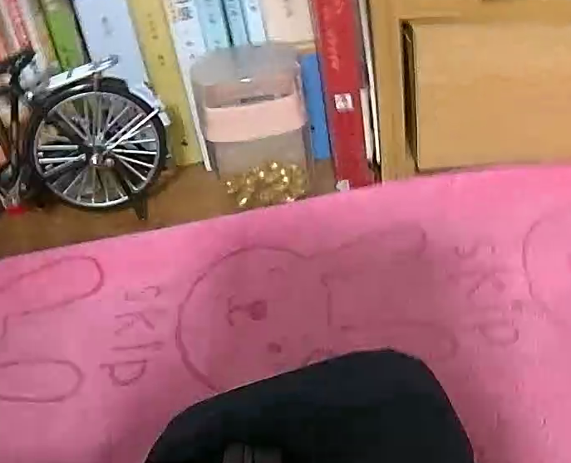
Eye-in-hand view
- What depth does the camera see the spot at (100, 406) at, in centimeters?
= 19.6
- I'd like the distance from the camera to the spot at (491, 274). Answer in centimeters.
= 21.9
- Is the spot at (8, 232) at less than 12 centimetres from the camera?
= no
